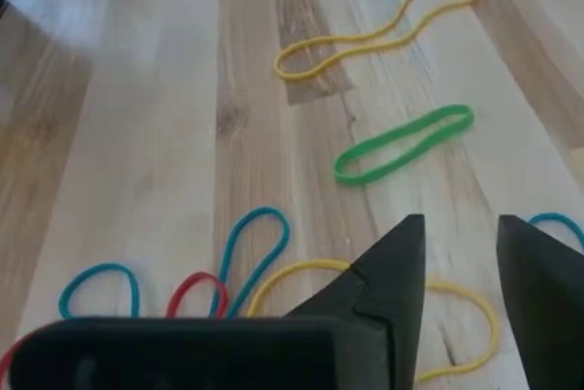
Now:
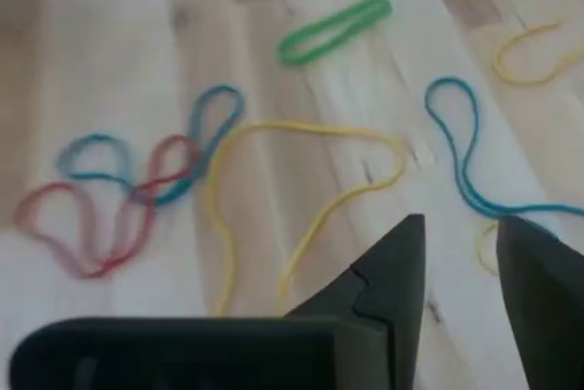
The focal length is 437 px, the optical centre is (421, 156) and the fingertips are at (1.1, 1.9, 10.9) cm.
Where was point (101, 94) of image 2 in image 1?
[126, 210]
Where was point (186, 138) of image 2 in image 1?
[216, 277]
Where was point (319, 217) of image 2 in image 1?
out of view
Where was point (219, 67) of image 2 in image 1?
[264, 185]
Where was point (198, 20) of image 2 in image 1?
[246, 127]
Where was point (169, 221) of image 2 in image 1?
out of view
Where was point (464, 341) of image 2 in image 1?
out of view
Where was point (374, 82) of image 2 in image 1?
[453, 210]
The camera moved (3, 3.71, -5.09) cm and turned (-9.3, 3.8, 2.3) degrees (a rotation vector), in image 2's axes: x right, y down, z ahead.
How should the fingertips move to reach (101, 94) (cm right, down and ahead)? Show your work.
Same point in image 1: (126, 210)
Lens distortion: small
Without the rotation = (126, 210) rotated by (9.3, -3.8, -2.3) degrees = (86, 153)
Disparity in y = 153 - 94 = 59 px
Pixels from centre = 153 - 156 = -3 px
Depth = (focal length * move down - pixels from centre * move ahead) / disparity = (437 * 3.71 - (-3) * (-5.09)) / 59 = (1621.27 - 15.27) / 59 = 1606 / 59 = 27.2 cm
Right of the camera ≈ -20.3 cm
Down from the camera ≈ -3.9 cm
Offset = (right, down, depth) - fingertips = (-20.3, -3.9, 27.2) - (1.1, 1.9, 10.9) = (-21.4, -5.8, 16.3) cm
Would closing now pinch that exact spot? no
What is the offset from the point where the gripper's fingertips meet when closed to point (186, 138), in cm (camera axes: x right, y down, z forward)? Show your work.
Same point in image 1: (216, 277)
Lens distortion: small
Without the rotation = (216, 277) rotated by (9.3, -3.8, -2.3) degrees = (191, 215)
Disparity in y = 215 - 138 = 77 px
Pixels from centre = 215 - 156 = 59 px
Depth = (focal length * move down - pixels from centre * move ahead) / disparity = (437 * 3.71 - 59 * (-5.09)) / 77 = (1621.27 - (-300.31)) / 77 = 1921.58 / 77 = 25.0 cm
Right of the camera = (x - centre x) * depth / focal length = (186 - 421) * 25.0 / 437 = -13.4 cm
Down from the camera = (y - centre y) * depth / focal length = (138 - 156) * 25.0 / 437 = -1.0 cm
Offset = (right, down, depth) - fingertips = (-13.4, -1.0, 25.0) - (1.1, 1.9, 10.9) = (-14.5, -2.9, 14.1) cm
Would closing now pinch that exact spot? no
